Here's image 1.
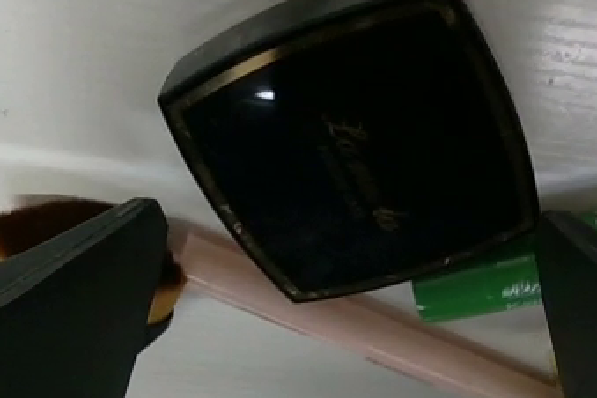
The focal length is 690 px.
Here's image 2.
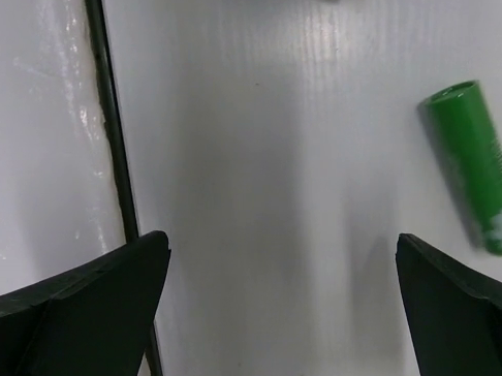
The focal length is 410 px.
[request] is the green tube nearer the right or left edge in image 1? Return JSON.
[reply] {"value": "right"}
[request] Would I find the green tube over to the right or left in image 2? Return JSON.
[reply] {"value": "right"}
